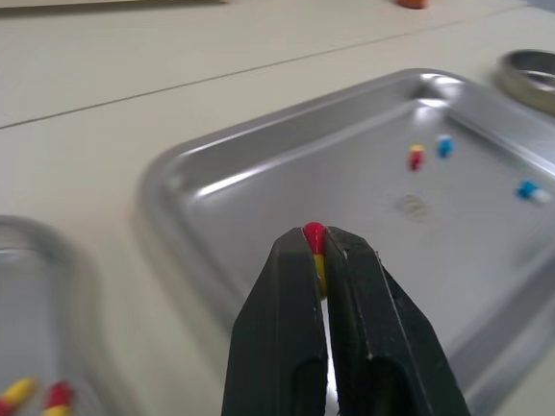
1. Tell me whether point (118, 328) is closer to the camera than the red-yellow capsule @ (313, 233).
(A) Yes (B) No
B
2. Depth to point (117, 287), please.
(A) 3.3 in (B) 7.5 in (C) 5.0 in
B
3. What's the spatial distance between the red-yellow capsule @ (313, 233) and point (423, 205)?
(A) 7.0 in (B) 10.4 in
A
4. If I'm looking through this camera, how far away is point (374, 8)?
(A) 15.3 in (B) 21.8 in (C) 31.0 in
B
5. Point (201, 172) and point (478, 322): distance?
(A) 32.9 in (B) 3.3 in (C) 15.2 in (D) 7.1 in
D
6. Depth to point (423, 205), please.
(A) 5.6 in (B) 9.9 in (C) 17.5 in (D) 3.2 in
B
